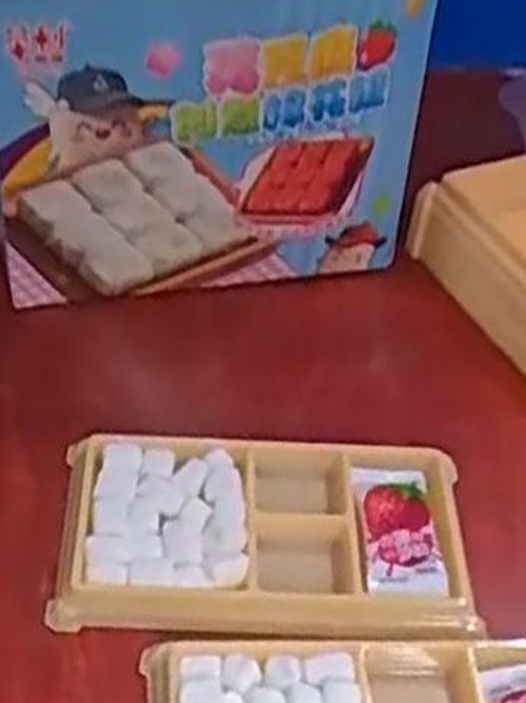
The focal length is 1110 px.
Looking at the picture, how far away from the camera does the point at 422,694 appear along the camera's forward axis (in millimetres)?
336

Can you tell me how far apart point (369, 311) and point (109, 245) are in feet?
0.380

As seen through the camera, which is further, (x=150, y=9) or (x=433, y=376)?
(x=433, y=376)

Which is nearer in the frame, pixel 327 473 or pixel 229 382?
pixel 327 473

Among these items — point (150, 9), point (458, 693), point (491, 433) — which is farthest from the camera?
point (491, 433)

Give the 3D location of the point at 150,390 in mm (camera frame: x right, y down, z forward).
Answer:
(-45, 15, 440)

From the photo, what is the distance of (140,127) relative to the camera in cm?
41.3

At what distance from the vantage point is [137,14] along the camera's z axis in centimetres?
38.1

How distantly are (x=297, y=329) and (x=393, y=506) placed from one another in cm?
11.5

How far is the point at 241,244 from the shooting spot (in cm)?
46.4

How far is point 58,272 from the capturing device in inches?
17.69

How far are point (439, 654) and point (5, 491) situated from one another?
16.1 centimetres

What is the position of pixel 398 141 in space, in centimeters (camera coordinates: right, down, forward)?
(5.4, -8.3, 45.8)

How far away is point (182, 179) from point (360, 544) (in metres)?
0.158

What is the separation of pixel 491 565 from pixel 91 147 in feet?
0.689

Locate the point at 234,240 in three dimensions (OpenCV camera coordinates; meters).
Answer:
(-0.012, -0.045, 0.461)

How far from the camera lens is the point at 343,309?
0.483m

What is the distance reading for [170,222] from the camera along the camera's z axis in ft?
1.461

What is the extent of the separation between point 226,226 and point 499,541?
6.48 inches

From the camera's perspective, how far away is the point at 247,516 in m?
0.373

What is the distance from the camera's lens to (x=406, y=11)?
16.33 inches

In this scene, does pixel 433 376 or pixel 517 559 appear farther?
pixel 433 376

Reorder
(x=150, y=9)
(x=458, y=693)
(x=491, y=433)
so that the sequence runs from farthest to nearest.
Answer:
1. (x=491, y=433)
2. (x=150, y=9)
3. (x=458, y=693)
